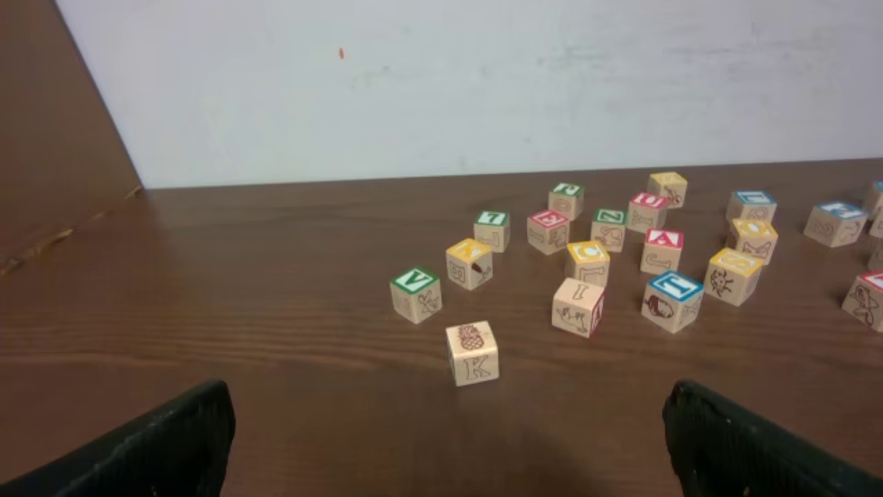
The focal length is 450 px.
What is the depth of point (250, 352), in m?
0.353
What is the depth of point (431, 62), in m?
0.551
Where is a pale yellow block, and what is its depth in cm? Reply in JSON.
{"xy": [587, 267], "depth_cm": 36.8}
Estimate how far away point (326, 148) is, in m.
0.622
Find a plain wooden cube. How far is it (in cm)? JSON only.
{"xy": [473, 354], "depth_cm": 29.1}
